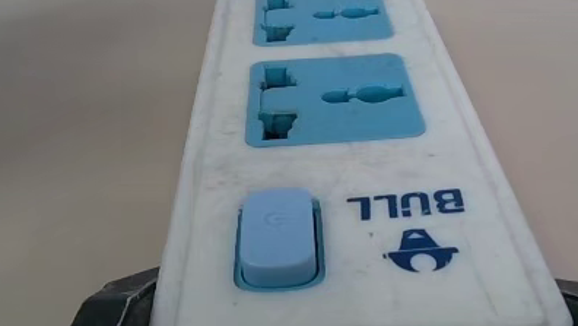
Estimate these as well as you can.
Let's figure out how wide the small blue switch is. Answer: 0.4in.
